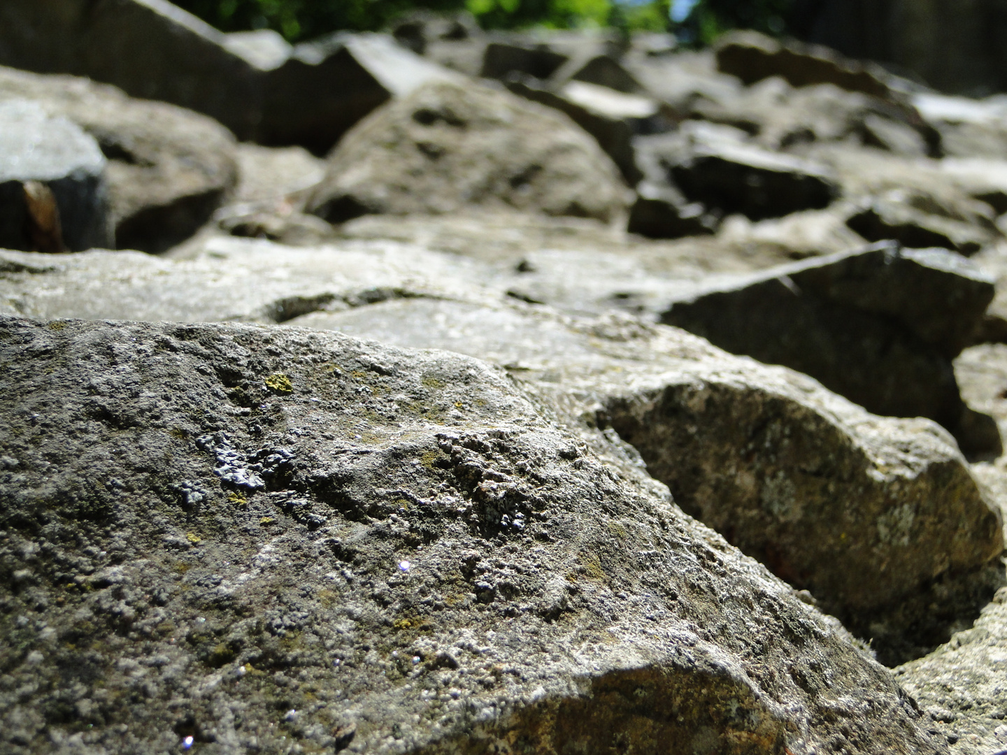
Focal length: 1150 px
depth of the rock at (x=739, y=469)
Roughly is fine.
Approximately 0.39 metres.
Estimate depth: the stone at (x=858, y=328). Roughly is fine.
Approximately 0.53 metres.
